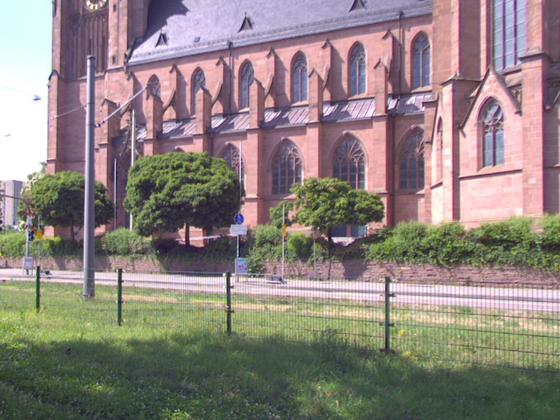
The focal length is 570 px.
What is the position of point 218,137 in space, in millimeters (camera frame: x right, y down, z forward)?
(-5459, -6205, 50123)

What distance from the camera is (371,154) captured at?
46292 millimetres

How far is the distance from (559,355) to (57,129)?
60.0 meters

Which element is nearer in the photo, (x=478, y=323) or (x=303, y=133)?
(x=478, y=323)

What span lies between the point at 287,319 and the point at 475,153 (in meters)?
26.2

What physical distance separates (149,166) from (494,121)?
807 inches

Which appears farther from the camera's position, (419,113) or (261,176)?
(261,176)

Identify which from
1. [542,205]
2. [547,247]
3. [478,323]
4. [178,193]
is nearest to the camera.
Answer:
[478,323]

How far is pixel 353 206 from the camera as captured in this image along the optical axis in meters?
32.1

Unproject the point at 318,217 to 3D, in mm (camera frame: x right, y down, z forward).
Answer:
(1896, 403, 30946)

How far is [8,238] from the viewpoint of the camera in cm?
4664

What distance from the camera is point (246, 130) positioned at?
48.2m

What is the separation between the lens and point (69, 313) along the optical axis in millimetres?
12646

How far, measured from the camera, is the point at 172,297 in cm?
1953

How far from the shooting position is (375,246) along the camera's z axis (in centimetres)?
3091

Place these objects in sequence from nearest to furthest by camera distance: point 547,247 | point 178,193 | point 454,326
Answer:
point 454,326 → point 547,247 → point 178,193

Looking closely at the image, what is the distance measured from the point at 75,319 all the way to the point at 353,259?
21.5 metres

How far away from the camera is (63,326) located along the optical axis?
10.2 meters

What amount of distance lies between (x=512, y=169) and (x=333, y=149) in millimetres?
16114

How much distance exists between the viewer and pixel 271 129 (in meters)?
48.6

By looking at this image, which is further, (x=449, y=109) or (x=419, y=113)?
(x=419, y=113)

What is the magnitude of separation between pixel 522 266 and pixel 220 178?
16.7 m

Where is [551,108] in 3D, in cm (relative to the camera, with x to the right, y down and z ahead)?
(1365, -502, 3297)
